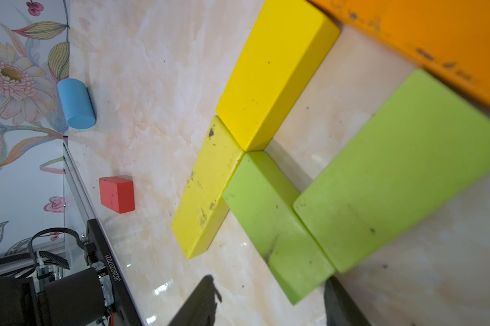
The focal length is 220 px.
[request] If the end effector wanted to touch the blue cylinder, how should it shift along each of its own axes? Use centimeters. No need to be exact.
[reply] 26 centimetres left, 5 centimetres up, 23 centimetres forward
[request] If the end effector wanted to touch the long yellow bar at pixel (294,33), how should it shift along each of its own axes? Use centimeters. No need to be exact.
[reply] 1 centimetre right, 9 centimetres up, 3 centimetres forward
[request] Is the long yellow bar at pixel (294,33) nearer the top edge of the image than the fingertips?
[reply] yes
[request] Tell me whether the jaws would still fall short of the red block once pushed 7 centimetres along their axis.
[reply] yes
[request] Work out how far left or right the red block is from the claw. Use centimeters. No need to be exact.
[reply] 16 centimetres left
